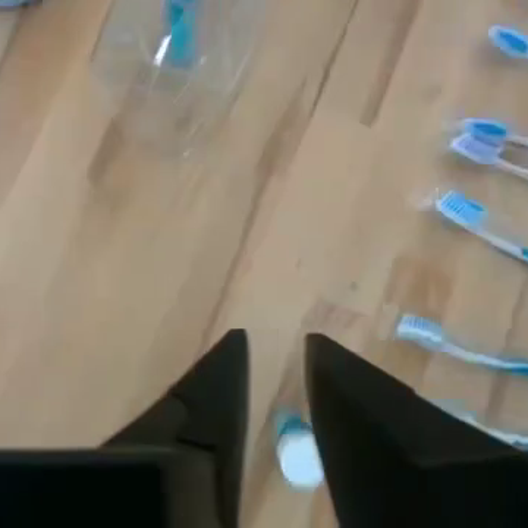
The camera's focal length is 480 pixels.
To correct an aim that landed on the small white-capped bottle at pixel <297, 455> when the station at pixel <169, 81> was the target, which way in the image should it move, right or left?
=> Left.
If the robot shifts sideways to the camera's right, does it go away from or toward the station at pixel <169, 81>?
=> Away from.
If the image were displayed upside down on a monitor, which of the station at pixel <169, 81> or the small white-capped bottle at pixel <297, 455> would a viewer see further down the screen?
=> The station.
